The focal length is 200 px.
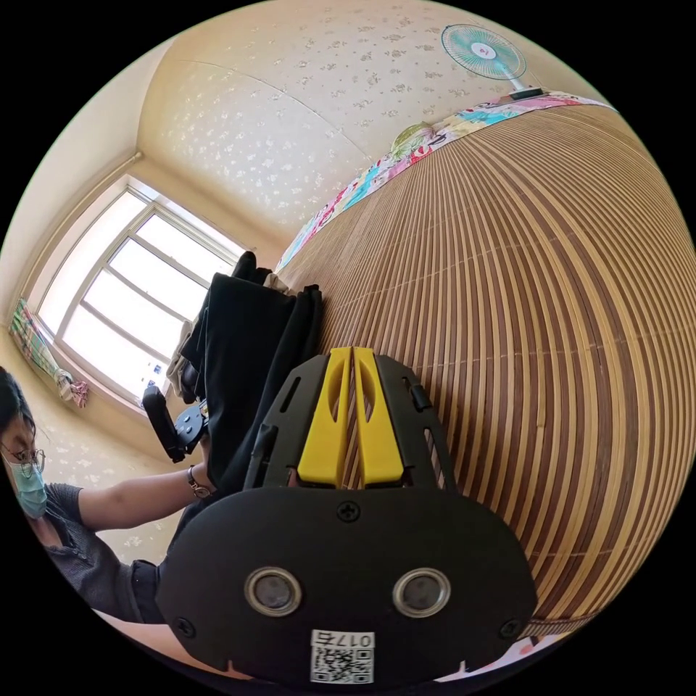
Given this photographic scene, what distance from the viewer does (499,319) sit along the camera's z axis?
0.444 ft

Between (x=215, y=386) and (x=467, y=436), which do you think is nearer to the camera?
(x=467, y=436)

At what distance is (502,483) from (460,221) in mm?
299

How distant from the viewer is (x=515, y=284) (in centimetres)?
13.2

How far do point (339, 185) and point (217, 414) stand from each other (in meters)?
1.757

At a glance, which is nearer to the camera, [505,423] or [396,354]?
[505,423]

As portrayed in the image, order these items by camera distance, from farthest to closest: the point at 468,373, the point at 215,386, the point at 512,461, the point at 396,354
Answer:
the point at 215,386 → the point at 396,354 → the point at 468,373 → the point at 512,461

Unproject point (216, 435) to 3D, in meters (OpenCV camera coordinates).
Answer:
(-0.207, 0.125, 0.269)

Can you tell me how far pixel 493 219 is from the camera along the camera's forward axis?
0.173 m

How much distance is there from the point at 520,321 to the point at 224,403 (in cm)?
39.3

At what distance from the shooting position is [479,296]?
0.519 ft

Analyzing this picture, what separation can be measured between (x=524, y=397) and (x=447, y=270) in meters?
0.160

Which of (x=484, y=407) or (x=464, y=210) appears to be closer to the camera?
(x=484, y=407)

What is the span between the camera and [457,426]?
0.129 metres

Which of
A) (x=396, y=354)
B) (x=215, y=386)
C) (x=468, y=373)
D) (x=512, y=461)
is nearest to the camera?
(x=512, y=461)

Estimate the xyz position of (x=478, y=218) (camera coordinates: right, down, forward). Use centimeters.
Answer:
(16.9, -17.6, 19.2)

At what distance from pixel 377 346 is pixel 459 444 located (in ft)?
0.461

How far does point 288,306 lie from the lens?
39.4cm

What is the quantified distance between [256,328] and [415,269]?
0.293 m

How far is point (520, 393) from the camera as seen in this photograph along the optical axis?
0.340 ft

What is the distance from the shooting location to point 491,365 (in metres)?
0.128

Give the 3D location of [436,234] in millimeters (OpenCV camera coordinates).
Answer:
(131, -178, 250)

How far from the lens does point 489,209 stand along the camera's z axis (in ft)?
0.600
